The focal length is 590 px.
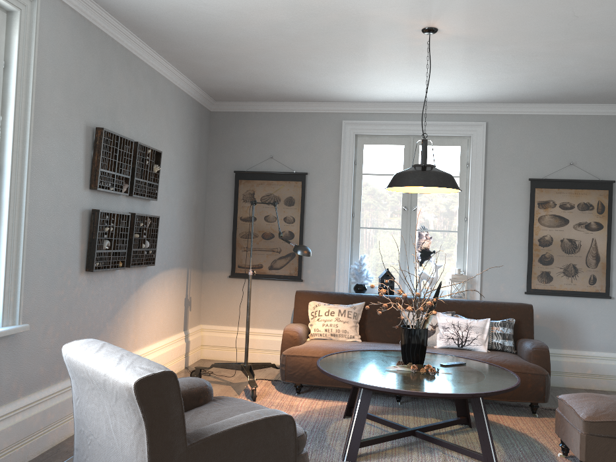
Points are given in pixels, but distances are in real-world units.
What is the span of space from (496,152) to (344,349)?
2.60m

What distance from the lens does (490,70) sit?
474cm

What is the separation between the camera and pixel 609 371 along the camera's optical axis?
18.5 ft

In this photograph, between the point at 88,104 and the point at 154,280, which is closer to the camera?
the point at 88,104

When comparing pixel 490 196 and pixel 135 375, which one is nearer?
pixel 135 375

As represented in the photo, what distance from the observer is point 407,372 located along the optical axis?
3737 millimetres

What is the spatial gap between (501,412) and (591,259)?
1.97 metres

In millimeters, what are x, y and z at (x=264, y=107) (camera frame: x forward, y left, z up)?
(6182, 462, 1311)

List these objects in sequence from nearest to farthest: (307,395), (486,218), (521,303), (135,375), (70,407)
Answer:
(135,375) < (70,407) < (307,395) < (521,303) < (486,218)

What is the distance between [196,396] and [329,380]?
194 cm

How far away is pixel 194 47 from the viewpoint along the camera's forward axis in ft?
14.6

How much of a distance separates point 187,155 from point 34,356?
2.76 m

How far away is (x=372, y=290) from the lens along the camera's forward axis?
6.05 meters

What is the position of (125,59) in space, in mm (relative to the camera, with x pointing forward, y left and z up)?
(4279, 1342, 1267)

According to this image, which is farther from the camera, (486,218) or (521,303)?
(486,218)

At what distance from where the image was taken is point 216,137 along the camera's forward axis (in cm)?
628

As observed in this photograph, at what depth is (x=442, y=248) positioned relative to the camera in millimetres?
5965

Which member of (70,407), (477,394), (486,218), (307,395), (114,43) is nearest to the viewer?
(477,394)

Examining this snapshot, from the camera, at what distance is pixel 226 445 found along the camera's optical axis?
7.59ft

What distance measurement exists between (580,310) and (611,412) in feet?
8.71

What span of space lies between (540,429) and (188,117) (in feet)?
13.2

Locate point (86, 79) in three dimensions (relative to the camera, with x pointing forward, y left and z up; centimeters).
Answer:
(375, 143, 98)

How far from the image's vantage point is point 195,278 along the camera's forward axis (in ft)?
19.8
